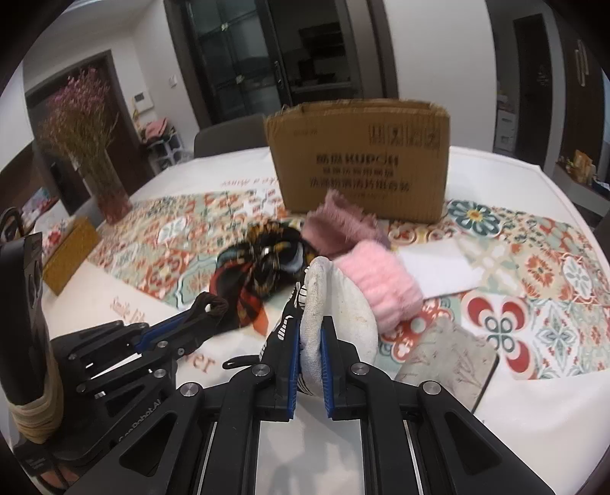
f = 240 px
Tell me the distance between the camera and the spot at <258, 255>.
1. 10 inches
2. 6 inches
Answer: 1
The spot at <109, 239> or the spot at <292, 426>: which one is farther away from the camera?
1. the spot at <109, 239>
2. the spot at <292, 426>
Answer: 1
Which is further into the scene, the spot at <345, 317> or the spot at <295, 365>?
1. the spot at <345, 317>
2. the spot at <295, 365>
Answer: 1
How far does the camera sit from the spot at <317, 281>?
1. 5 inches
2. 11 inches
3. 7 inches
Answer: 1
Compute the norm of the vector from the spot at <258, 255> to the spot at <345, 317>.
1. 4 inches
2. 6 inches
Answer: 2
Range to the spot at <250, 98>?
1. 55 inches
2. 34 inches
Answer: 1
